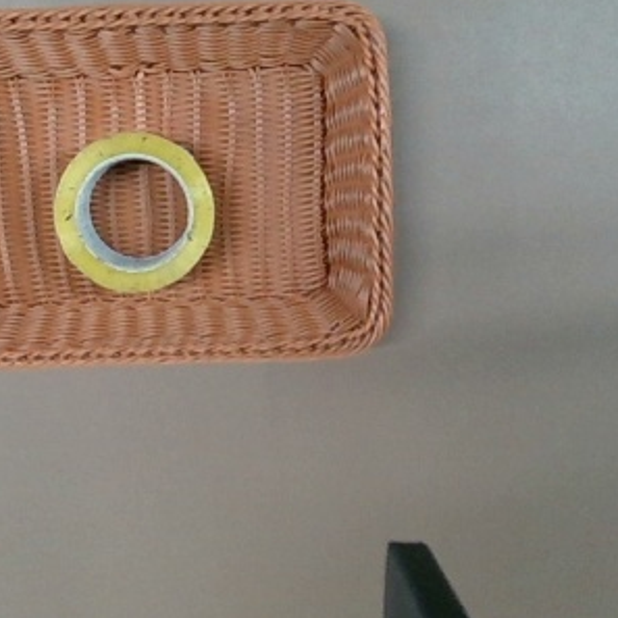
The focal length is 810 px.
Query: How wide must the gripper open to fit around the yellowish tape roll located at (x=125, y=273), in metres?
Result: Around 0.11 metres, I'd say.
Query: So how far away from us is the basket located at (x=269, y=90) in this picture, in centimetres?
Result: Looks like 60 centimetres.
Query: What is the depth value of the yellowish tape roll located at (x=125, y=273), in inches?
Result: The depth is 22 inches.
